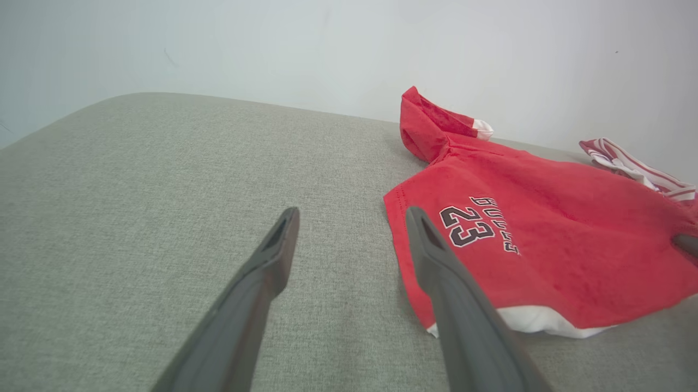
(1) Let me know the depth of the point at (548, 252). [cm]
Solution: Around 22.1 cm.
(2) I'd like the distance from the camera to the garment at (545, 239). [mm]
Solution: Maybe 228 mm.
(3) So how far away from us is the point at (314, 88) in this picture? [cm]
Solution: Looks like 60.2 cm.
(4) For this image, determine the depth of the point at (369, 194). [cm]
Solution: Roughly 26.4 cm from the viewpoint.
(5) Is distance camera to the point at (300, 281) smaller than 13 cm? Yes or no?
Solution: no
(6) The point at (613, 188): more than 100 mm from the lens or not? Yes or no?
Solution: yes
